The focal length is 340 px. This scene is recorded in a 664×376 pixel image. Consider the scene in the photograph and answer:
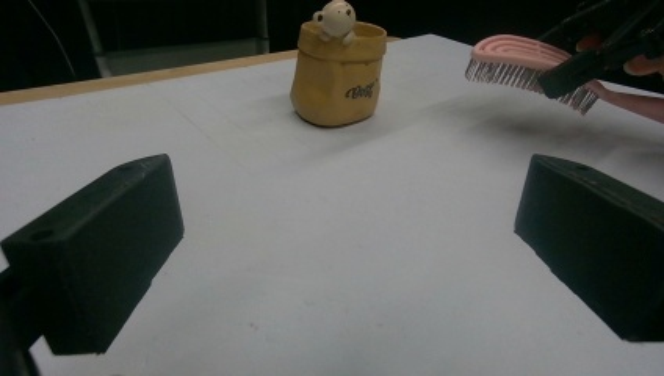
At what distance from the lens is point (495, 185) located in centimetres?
25.5

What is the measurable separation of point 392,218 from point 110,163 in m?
0.201

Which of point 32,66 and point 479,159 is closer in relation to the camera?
point 479,159

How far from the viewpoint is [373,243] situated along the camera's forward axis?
0.196 metres

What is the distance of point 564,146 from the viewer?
0.317 metres

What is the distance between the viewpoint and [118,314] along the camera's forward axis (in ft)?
0.214

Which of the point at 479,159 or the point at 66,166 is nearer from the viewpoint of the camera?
the point at 66,166

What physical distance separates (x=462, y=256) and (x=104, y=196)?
0.585 feet

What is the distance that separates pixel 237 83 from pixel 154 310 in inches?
11.64

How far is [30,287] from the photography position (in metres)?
0.054

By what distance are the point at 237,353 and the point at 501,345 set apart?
11.5cm

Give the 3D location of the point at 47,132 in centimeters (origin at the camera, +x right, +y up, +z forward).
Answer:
(-22.9, 4.5, 27.0)

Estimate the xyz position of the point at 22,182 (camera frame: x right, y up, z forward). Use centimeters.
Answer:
(-20.0, 0.4, 21.8)

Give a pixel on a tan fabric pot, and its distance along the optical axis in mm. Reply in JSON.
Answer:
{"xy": [339, 72], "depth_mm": 281}

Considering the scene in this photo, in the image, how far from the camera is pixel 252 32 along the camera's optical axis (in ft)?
5.690

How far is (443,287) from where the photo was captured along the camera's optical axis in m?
0.174

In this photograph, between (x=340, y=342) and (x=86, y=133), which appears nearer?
(x=340, y=342)

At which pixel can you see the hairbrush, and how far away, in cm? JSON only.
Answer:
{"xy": [528, 69], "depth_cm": 29.4}

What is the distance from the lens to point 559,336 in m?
0.157
